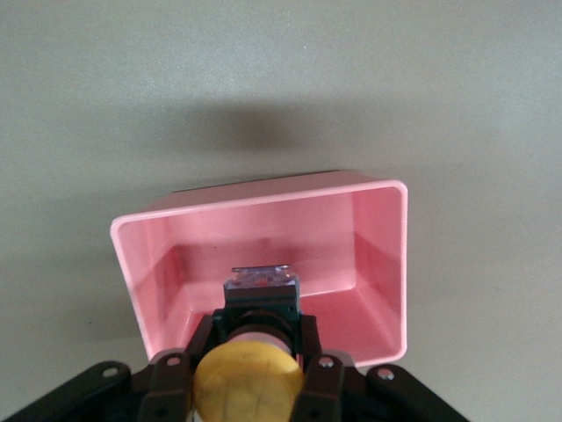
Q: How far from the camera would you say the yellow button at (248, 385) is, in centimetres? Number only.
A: 10.7
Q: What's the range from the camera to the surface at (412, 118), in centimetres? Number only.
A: 23.0
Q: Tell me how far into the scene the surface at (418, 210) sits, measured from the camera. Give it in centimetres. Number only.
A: 25.0
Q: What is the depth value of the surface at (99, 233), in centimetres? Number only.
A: 22.9
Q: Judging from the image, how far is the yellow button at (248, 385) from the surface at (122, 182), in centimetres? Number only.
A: 16.5
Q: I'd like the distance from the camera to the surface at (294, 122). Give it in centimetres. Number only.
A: 22.2
